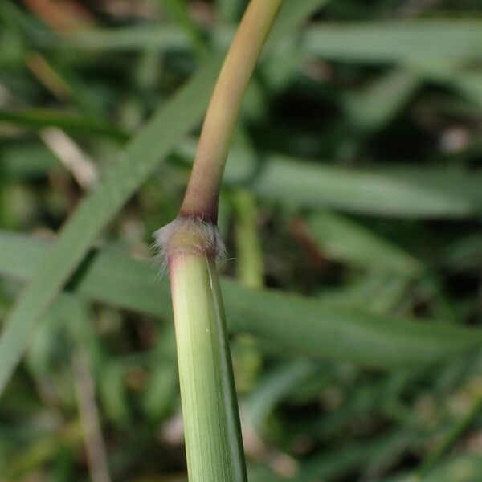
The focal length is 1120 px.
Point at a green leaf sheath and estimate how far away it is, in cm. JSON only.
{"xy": [205, 373], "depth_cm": 6.9}
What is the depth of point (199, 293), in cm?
6.9
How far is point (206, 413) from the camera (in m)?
0.068
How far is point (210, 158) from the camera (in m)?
0.071
